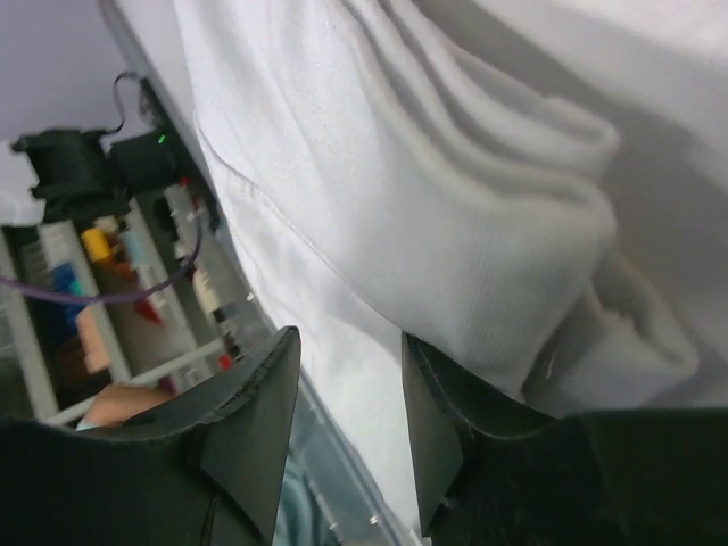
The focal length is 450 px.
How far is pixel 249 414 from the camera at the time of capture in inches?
3.29

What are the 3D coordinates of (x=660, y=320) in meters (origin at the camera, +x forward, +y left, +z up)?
(0.075, -0.050, -0.007)

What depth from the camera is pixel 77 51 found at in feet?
2.08

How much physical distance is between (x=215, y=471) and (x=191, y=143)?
0.45 m

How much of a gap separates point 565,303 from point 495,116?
0.130 ft

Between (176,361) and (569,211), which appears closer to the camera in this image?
(569,211)

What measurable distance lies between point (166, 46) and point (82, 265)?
91.70 inches

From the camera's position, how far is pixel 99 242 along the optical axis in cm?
229.5

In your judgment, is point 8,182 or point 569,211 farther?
point 8,182

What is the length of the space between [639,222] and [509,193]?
0.088 feet

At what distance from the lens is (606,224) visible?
7.6 centimetres

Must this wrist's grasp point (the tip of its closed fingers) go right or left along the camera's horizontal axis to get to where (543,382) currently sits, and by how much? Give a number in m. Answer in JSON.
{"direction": "right", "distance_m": 0.049}

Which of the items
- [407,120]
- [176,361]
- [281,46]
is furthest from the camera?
[176,361]

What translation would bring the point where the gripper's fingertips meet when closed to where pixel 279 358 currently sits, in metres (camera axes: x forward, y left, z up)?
(-0.038, 0.016, -0.001)

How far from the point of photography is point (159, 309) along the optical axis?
2.31 m

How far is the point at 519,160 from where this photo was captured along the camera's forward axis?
0.09m

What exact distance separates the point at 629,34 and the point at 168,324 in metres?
2.48

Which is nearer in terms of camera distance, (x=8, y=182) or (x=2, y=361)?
(x=8, y=182)

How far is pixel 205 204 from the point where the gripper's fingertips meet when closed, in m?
0.40

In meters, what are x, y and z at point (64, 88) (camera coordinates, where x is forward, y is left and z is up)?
(0.661, 0.449, 0.280)

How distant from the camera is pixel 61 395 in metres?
2.13

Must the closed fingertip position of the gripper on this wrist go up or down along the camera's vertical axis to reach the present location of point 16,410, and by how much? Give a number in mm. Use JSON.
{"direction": "down", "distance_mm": 616}

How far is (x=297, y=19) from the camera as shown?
127mm

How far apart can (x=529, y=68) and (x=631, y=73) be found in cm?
1.8

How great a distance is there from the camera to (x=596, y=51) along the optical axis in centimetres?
6.6

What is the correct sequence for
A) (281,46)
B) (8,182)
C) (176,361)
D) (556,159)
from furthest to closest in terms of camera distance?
1. (176,361)
2. (8,182)
3. (281,46)
4. (556,159)

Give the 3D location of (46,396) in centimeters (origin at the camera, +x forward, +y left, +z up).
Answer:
(209.0, 150.6, -56.4)
